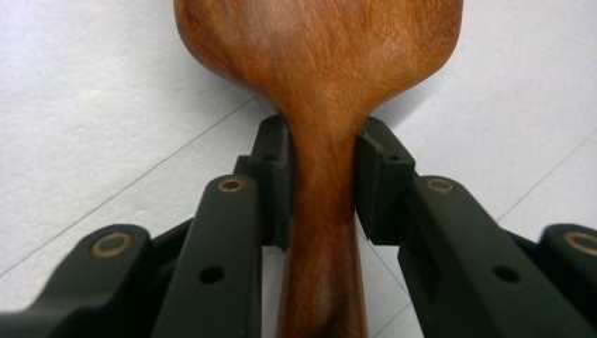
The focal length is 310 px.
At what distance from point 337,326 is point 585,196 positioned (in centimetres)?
11.6

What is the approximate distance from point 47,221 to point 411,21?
0.13 meters

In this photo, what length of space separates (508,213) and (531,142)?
0.100 feet

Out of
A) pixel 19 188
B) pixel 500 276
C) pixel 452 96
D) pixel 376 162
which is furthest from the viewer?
pixel 452 96

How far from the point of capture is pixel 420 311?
0.235 feet

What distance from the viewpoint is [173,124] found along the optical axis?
108 mm

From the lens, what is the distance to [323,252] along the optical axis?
0.274 feet

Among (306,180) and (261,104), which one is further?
(261,104)

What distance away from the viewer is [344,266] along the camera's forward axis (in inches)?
3.29

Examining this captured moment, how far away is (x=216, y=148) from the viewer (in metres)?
0.11

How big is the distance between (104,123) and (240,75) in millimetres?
56

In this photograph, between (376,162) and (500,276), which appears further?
(376,162)

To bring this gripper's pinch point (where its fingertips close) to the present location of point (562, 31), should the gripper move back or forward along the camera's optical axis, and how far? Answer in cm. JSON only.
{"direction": "forward", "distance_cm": 2.1}

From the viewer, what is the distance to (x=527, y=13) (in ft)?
0.42

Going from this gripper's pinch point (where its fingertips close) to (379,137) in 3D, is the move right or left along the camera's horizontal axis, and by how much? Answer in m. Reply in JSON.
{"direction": "right", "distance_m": 0.018}

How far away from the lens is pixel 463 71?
0.400 feet

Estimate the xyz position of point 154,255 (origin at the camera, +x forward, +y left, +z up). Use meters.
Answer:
(0.064, 0.030, -0.018)

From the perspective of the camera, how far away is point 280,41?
8.2cm

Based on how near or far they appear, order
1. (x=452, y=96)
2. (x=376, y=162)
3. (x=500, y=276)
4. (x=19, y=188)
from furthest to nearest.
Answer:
(x=452, y=96) > (x=19, y=188) > (x=376, y=162) > (x=500, y=276)

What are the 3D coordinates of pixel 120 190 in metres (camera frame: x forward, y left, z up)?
(0.103, 0.061, -0.007)

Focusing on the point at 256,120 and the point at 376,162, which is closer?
the point at 376,162

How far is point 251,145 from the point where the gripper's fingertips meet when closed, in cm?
2.2

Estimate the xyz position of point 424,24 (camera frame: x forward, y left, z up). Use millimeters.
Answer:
(86, -35, 41)

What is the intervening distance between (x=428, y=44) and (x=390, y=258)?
0.237 ft

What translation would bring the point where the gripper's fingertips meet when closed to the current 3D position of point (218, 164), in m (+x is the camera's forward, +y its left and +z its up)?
(0.000, 0.033, -0.003)

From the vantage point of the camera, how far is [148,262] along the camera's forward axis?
61 mm

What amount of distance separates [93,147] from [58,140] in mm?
12
